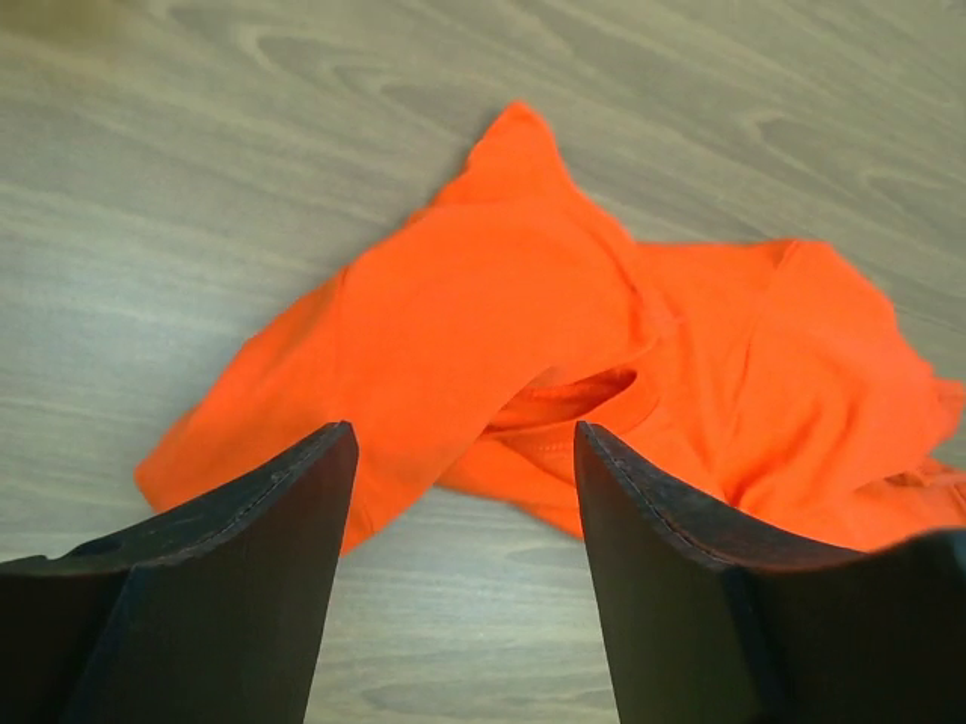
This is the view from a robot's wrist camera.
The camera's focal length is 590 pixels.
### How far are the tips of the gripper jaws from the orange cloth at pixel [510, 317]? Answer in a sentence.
The separation between the fingertips and the orange cloth measures 4.9 inches.

